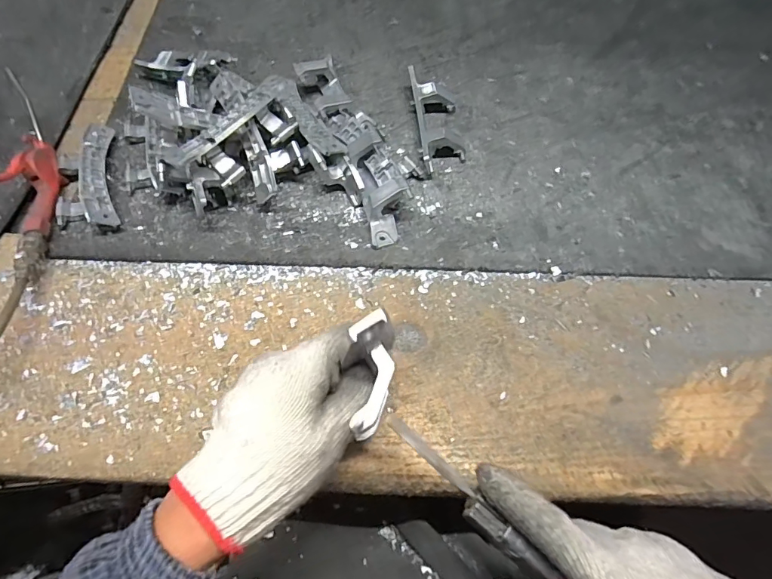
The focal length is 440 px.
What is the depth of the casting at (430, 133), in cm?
52.9
